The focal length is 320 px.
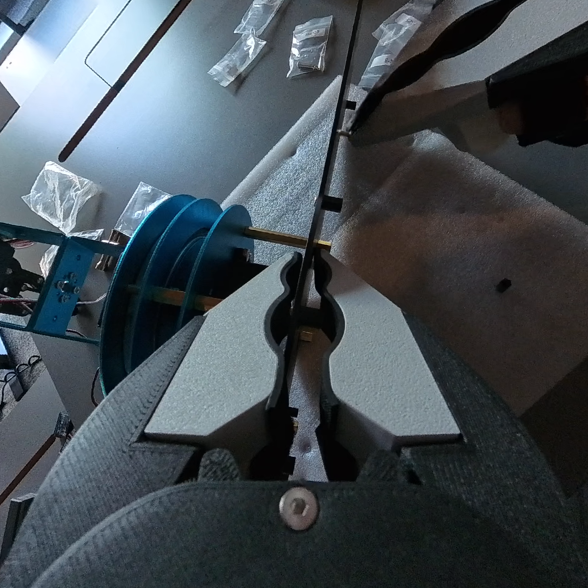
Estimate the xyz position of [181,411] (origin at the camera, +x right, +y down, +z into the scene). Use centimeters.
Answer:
(-2.4, 2.5, 7.1)

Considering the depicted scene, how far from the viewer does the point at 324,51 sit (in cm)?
29.8

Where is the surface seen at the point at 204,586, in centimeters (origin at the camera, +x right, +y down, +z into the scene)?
(-1.2, 3.8, 4.5)

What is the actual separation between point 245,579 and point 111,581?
0.02m

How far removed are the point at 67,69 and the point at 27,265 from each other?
11.66 inches

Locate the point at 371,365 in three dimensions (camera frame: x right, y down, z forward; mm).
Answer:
(19, 17, 79)

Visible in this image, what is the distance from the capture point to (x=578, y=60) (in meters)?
0.11

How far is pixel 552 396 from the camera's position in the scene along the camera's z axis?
7.34 inches

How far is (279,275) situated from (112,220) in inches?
13.13

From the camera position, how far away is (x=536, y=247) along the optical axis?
0.20 m

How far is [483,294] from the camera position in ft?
0.69

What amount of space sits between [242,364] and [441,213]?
0.21 meters

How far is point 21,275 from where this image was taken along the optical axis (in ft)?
0.71

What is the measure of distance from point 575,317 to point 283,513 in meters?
0.22

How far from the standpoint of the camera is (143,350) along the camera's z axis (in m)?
0.13

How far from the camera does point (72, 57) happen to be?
18.67 inches

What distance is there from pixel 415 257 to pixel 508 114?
0.348ft

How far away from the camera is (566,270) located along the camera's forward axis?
0.19 meters
